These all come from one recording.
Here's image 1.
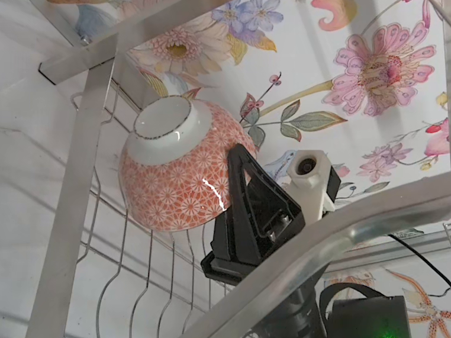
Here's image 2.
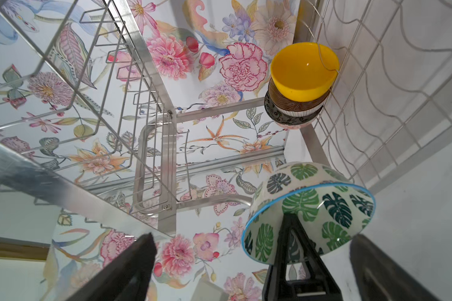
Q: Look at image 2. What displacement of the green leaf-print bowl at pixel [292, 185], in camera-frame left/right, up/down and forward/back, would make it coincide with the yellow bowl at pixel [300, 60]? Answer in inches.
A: Right by 2.3 inches, then up by 6.4 inches, then forward by 8.4 inches.
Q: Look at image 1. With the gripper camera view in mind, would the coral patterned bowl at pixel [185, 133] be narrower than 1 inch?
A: No.
